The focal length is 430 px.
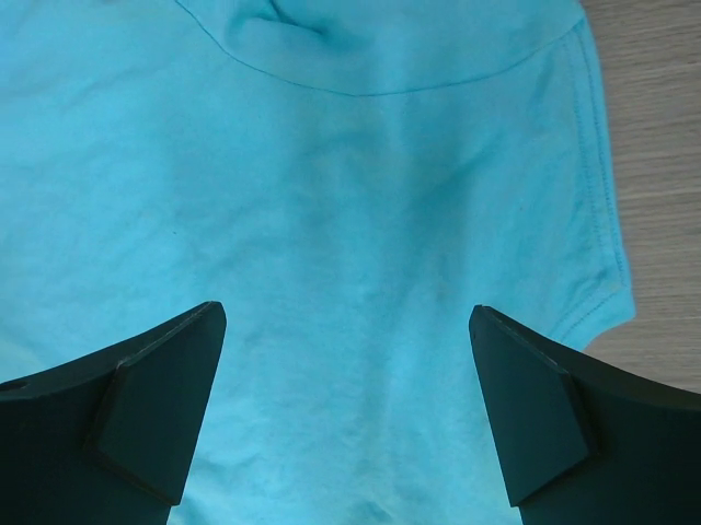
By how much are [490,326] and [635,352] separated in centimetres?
15.2

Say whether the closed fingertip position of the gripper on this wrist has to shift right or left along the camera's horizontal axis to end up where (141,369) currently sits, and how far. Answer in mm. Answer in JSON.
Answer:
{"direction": "left", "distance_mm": 43}

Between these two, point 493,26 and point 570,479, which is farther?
point 493,26

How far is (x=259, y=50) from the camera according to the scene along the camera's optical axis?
0.717ft

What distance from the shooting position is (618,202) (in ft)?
0.684

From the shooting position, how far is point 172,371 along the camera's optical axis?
107mm

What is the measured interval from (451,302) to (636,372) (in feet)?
0.351

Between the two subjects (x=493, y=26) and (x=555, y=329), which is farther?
(x=555, y=329)

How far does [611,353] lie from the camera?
0.231 metres

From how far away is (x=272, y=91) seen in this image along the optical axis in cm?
22.4

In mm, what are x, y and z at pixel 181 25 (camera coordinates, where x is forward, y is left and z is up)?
(223, 90, 124)

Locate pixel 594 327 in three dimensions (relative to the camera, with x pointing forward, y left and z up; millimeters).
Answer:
(228, -130, -35)

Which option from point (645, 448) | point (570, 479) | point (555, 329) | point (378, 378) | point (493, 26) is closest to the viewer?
point (645, 448)

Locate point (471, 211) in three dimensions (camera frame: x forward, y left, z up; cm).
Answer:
(22.2, -6.2, 2.6)

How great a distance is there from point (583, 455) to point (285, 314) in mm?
203

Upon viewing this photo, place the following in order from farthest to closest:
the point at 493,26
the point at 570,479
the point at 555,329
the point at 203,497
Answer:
the point at 203,497, the point at 555,329, the point at 493,26, the point at 570,479

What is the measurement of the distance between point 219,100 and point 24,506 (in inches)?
8.22

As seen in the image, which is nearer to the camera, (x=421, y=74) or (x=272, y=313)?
(x=421, y=74)

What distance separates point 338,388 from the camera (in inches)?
10.64

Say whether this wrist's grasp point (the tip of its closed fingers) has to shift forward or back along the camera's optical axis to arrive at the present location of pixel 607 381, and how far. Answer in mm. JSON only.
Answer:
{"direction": "back", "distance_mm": 69}

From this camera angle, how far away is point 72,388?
0.071 metres

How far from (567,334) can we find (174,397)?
204 mm

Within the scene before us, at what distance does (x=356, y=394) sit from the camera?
0.269m

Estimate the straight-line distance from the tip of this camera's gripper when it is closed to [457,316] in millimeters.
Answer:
111

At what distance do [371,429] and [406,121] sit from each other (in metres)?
0.188

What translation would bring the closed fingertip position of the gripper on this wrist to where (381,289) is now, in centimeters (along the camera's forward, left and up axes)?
(9.5, -2.0, 0.2)

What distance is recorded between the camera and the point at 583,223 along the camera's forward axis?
0.213m
